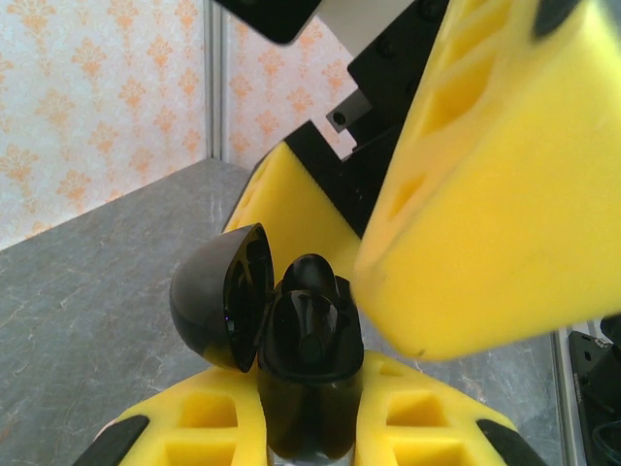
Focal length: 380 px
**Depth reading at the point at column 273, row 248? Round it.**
5 inches

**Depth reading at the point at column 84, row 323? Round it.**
17 inches

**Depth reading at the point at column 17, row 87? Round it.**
20 inches

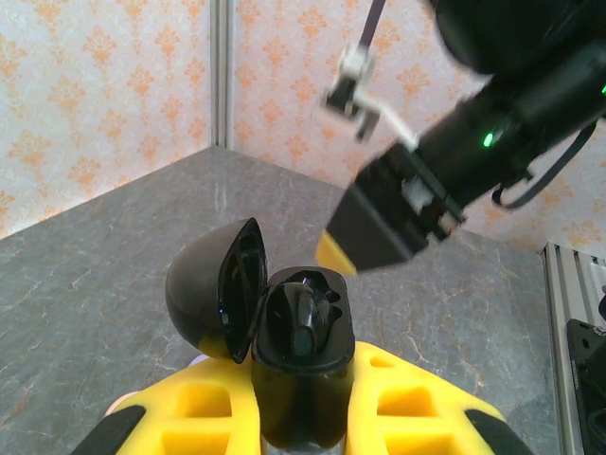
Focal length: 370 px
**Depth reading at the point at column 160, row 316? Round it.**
17 inches

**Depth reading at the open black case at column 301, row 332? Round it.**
3 inches

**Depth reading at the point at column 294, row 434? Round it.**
3 inches

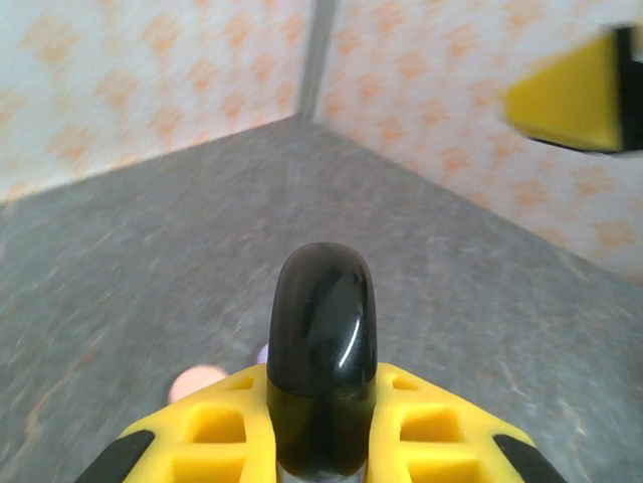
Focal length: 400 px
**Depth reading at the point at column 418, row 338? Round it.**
17 inches

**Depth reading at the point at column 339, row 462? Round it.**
3 inches

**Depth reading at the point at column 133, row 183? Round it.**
21 inches

